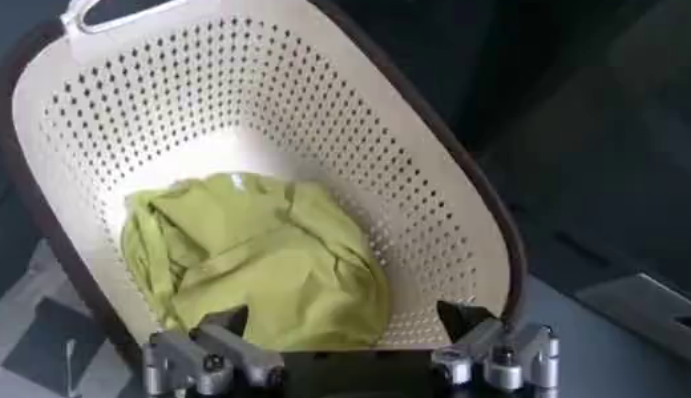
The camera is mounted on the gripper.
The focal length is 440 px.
- the crumpled green garment at (x=254, y=260) z distance from camera: 45 cm.
- less depth (point (x=302, y=200) vs point (x=491, y=191)): Point (x=491, y=191).
- estimated depth of point (x=12, y=124): 31 cm.
- point (x=287, y=75) depth estimate: 47 cm.
- point (x=12, y=124) ↔ the crumpled green garment at (x=254, y=260) distance: 24 cm.
- camera-to-point (x=113, y=119) distance: 43 cm.
- point (x=259, y=168) depth estimate: 54 cm.
- point (x=133, y=222) ↔ point (x=259, y=168) distance: 16 cm.
